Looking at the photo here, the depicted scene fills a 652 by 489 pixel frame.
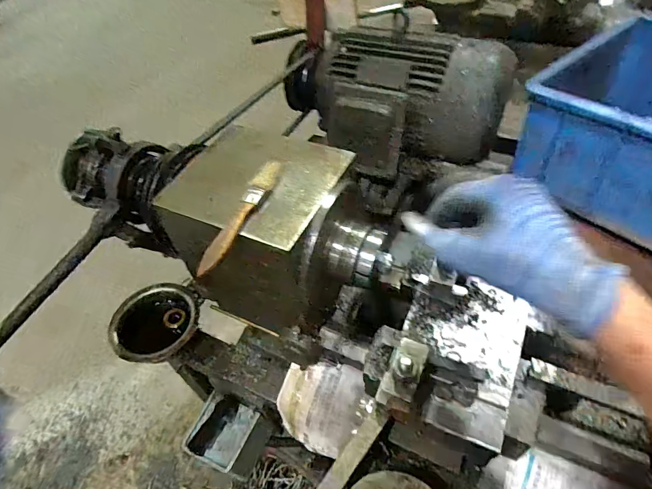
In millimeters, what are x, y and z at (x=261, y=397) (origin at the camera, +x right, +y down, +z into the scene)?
(-98, 234, 623)

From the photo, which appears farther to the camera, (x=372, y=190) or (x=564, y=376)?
(x=372, y=190)

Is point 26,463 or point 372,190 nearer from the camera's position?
point 372,190

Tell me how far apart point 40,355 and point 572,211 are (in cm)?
157.7

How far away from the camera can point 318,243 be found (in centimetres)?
41.3

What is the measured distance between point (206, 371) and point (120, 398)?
923mm

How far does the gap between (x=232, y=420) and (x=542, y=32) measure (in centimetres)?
113.6

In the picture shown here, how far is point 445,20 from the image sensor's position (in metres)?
1.18

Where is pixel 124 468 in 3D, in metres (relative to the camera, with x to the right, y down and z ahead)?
(-0.601, 0.668, 1.210)

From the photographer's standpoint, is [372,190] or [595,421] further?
[372,190]

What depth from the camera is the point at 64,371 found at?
1.42 metres

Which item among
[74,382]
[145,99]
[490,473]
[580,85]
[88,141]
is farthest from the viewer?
[74,382]

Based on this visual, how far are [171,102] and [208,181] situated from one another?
0.68 meters

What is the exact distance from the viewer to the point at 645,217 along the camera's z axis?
46.7cm

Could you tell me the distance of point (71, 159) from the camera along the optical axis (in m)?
0.58

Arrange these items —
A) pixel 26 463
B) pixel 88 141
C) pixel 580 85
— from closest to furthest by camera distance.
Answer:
pixel 88 141 → pixel 580 85 → pixel 26 463

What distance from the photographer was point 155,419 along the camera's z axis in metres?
1.30

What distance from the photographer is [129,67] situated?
959 millimetres

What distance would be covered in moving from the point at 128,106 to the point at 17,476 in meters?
1.14

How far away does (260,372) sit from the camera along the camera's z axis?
2.066 ft

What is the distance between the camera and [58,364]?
1.41 metres

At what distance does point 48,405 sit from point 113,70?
1118mm

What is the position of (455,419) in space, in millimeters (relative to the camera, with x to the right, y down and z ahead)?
(116, 156, 363)
